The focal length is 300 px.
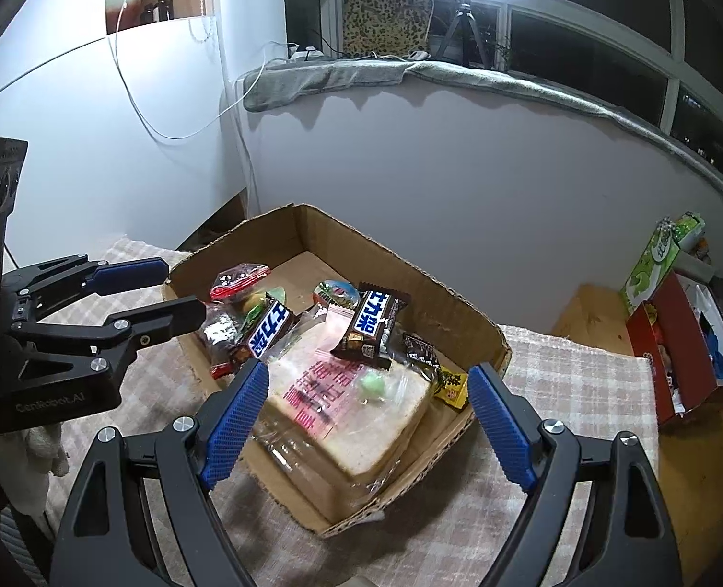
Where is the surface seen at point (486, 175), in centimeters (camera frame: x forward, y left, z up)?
(54.8, -26.3, 24.7)

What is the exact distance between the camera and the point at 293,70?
1.658ft

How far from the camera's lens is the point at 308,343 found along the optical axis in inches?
7.97

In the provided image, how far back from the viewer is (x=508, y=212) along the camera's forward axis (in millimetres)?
587

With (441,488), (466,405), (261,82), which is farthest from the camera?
(261,82)

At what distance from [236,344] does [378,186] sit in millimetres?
551

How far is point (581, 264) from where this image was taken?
1.950ft

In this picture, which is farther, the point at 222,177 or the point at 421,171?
the point at 222,177

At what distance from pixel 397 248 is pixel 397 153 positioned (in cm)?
25.8

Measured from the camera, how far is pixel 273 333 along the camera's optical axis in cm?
23.0

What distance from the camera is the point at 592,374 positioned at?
8.29 inches

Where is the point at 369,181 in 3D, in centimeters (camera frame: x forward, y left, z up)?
(65.6, -1.8, 26.0)

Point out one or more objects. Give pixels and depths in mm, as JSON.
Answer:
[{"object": "checked cloth", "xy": [575, 381], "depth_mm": 210}, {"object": "bagged sliced bread", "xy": [359, 418], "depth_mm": 168}]

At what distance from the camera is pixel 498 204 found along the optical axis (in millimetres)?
584

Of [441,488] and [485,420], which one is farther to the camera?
[441,488]

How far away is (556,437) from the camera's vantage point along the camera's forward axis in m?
0.065

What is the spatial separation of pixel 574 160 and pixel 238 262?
0.632 meters

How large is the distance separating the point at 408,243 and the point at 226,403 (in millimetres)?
698
